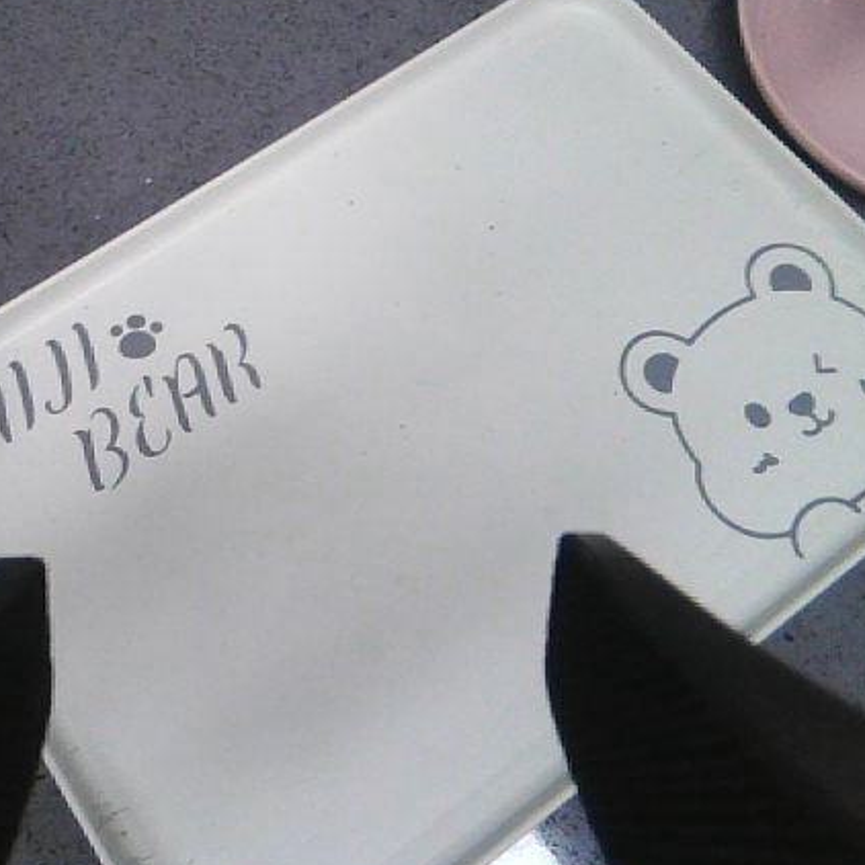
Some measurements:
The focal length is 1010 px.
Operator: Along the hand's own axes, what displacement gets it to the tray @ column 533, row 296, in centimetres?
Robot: right: 10.3 / down: 5.8 / forward: 29.2
